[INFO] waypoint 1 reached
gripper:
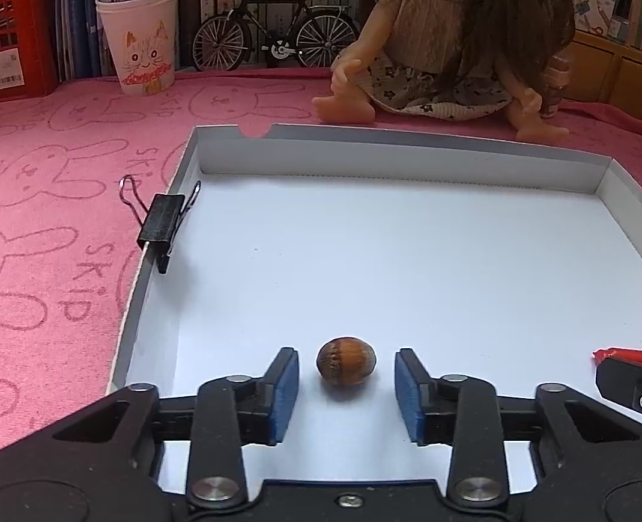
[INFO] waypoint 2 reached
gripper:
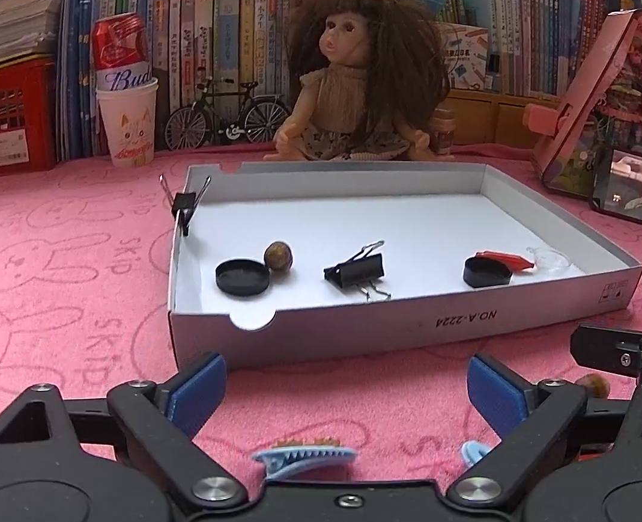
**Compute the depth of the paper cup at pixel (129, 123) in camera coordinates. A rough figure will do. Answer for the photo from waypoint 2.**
Around 0.47 m.

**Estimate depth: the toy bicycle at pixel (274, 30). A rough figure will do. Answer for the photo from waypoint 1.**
Around 0.41 m.

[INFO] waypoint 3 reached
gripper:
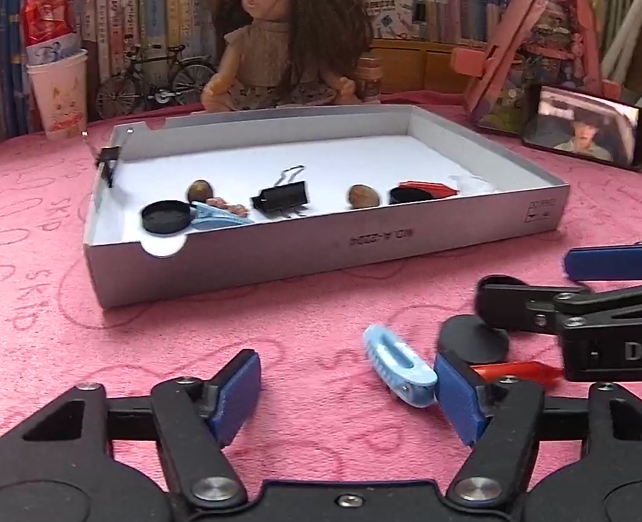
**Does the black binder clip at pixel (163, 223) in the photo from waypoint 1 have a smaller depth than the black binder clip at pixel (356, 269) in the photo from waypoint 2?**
Yep.

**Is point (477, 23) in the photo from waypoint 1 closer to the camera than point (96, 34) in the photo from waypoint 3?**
Yep.

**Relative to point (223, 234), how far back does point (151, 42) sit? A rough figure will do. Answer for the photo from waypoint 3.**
Around 0.33 m.

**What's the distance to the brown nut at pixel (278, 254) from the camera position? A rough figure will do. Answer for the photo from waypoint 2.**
Around 0.28 m.

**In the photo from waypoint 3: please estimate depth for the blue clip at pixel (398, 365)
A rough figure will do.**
Around 0.16 m.

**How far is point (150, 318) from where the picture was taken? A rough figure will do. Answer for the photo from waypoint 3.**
Around 0.20 m.

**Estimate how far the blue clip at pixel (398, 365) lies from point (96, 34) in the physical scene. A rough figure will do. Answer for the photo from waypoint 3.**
Around 0.58 m.

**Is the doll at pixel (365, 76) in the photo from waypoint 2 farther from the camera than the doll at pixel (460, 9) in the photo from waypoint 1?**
Yep.

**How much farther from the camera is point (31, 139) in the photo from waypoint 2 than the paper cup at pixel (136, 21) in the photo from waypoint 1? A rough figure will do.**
0.16 m.

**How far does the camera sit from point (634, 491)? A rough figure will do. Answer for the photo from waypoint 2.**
Around 0.05 m.

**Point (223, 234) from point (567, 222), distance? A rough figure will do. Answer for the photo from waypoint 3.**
Around 0.25 m.

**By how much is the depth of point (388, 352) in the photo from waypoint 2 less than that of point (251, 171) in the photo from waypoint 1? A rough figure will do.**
0.05 m.

